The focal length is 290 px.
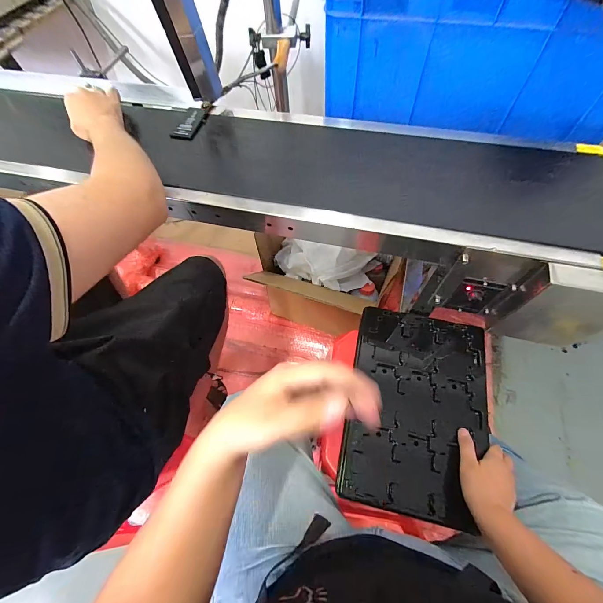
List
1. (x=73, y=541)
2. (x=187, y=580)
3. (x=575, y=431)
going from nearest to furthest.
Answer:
(x=187, y=580) < (x=73, y=541) < (x=575, y=431)

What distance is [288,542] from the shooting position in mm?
388

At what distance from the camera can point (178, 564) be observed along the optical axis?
0.758 ft

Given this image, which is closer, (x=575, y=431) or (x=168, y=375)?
(x=168, y=375)

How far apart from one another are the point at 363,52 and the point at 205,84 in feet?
1.00

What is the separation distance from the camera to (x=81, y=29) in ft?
3.18

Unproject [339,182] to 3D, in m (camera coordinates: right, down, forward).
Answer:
(0.111, -0.349, 0.864)

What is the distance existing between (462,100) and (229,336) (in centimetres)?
96.6

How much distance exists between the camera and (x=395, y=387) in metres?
0.53

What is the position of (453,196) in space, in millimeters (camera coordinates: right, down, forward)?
(368, -254, 712)

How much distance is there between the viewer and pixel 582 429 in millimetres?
1074

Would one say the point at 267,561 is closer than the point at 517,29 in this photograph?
Yes

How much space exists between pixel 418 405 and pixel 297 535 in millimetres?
280

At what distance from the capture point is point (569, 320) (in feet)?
3.46

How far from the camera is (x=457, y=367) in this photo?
54.2 centimetres

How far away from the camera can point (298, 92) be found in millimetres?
1082

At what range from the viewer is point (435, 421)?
0.50 m

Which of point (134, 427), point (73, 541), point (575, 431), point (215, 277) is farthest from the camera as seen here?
point (575, 431)

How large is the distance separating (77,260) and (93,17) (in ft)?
3.97

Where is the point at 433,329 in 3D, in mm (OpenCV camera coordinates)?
(258, 54, 575)

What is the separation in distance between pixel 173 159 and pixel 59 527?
2.098 ft

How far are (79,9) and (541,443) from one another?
2024mm
